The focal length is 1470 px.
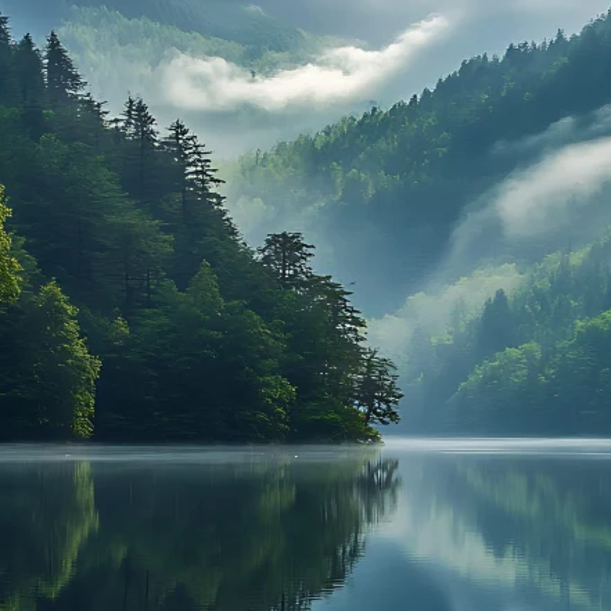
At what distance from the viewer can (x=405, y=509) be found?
1642 inches

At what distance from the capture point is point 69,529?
30.8 meters

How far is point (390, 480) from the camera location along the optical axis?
62.9 meters

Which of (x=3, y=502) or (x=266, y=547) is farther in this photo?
(x=3, y=502)

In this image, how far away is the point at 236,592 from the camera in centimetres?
2056

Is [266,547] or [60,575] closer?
[60,575]

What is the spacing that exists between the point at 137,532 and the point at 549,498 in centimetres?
2012

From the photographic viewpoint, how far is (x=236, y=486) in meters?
52.9

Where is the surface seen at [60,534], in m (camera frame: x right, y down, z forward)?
(-4.96, 4.63, 29.65)

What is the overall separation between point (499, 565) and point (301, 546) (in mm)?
4648

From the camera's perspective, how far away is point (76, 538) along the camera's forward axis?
2873 centimetres

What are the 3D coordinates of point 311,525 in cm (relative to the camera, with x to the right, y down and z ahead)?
(13, 509, 3374)

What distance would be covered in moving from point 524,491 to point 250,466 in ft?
95.3

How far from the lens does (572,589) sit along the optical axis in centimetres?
2138

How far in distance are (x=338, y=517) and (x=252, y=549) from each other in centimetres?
985

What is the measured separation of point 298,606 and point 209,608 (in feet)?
4.23

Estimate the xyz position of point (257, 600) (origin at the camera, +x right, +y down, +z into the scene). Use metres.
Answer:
(-0.66, 3.99, 19.72)

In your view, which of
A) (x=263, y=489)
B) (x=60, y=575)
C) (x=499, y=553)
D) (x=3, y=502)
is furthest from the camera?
(x=263, y=489)

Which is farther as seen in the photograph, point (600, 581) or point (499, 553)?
point (499, 553)

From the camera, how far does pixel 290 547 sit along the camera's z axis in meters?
27.8

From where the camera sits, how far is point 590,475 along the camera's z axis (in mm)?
66563

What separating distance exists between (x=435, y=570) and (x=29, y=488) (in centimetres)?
2779

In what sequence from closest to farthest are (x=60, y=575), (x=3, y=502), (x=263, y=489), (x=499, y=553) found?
(x=60, y=575)
(x=499, y=553)
(x=3, y=502)
(x=263, y=489)
